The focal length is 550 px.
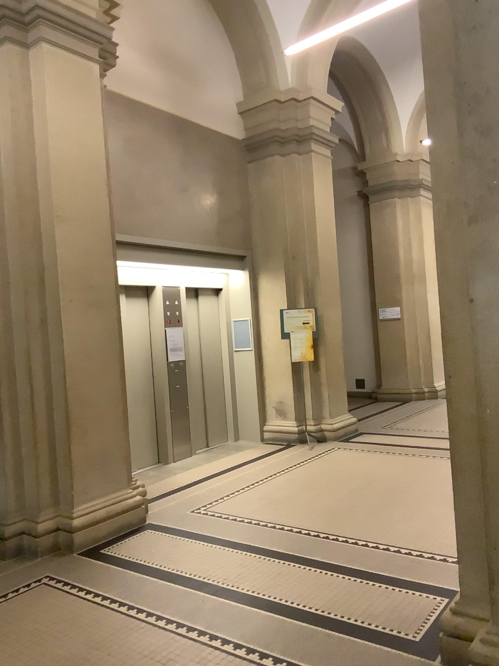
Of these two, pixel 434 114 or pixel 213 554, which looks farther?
pixel 213 554

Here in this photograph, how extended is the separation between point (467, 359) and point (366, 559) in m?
1.82

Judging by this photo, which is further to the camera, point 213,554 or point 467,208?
point 213,554

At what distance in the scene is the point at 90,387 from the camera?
4508mm

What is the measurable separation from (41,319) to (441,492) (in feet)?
11.9

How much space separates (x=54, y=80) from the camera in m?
4.37

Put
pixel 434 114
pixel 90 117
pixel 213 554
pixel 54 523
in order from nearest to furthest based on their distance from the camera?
pixel 434 114 < pixel 213 554 < pixel 54 523 < pixel 90 117

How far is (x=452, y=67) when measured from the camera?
2.28m

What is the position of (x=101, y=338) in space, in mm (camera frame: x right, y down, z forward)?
(-1225, 104, 4613)

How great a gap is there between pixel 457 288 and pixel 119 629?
247 centimetres

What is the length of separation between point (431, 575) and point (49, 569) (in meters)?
2.53

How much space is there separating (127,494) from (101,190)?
2.58 m

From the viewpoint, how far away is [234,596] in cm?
326

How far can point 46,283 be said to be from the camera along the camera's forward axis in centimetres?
427

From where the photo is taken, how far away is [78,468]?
14.4 ft

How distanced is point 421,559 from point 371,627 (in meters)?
0.85

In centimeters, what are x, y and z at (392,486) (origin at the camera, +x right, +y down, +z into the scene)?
(130, 145, 499)

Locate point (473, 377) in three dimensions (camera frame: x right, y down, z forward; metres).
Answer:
(0.98, 0.22, 2.41)

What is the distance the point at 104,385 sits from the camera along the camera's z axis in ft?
15.0

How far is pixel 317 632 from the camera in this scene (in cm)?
281

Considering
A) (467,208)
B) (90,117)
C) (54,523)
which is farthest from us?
(90,117)

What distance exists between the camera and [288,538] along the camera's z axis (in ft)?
13.3
